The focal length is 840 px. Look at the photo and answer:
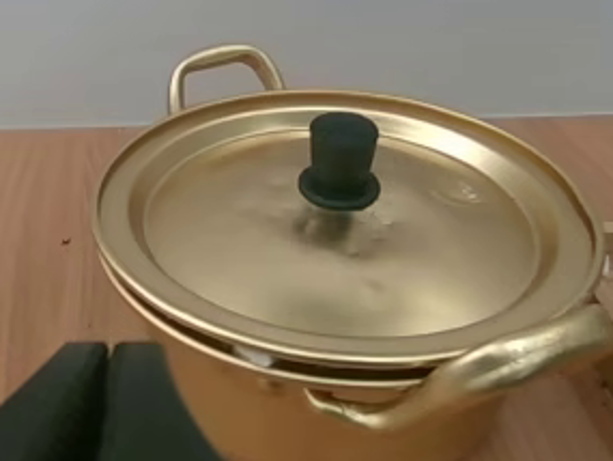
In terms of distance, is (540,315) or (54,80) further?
(54,80)

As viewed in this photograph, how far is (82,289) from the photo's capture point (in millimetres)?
358

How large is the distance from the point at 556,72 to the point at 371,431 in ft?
1.103

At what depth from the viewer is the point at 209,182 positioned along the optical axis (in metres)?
0.303

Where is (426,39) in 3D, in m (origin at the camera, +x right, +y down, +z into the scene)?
(0.068, -0.109, 0.482)

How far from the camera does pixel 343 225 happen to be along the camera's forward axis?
276 millimetres

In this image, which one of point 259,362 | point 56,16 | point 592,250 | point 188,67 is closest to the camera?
point 259,362

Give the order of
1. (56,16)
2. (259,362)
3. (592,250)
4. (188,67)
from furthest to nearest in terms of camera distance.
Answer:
(56,16), (188,67), (592,250), (259,362)

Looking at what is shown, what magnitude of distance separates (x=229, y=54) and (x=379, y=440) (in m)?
0.178

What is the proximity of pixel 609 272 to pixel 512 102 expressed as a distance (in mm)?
166

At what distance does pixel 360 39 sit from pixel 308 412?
284 mm

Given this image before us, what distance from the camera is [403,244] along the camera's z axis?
27.2 centimetres

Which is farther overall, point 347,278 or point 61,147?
point 61,147

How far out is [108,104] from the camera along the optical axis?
0.475m

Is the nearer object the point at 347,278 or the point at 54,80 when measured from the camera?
the point at 347,278

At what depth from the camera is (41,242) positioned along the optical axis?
385 mm

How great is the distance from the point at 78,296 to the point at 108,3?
0.174 metres

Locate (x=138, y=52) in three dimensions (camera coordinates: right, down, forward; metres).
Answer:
(-0.094, -0.100, 0.459)

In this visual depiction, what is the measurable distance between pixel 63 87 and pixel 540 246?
0.293 m

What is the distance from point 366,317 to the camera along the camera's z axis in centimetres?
24.3

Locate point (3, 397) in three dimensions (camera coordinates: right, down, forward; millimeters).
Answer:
(-113, 62, 304)

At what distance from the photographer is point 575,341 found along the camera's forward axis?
21.1 centimetres

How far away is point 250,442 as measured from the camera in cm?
26.6
